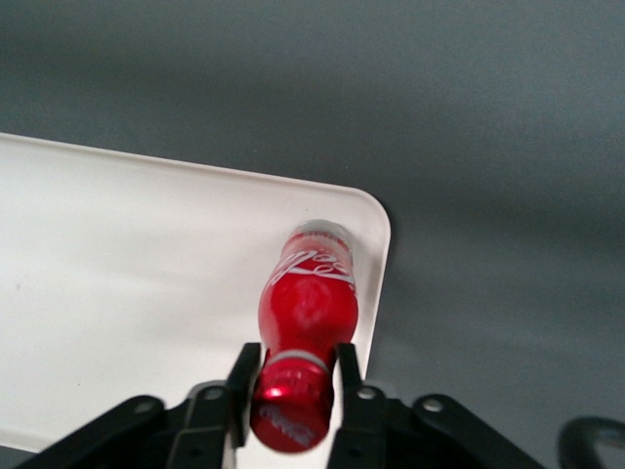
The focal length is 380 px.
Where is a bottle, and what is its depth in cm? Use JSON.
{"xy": [309, 305], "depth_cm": 16.3}
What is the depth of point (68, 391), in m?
0.33
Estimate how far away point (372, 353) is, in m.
0.31
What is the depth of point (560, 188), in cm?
29.6
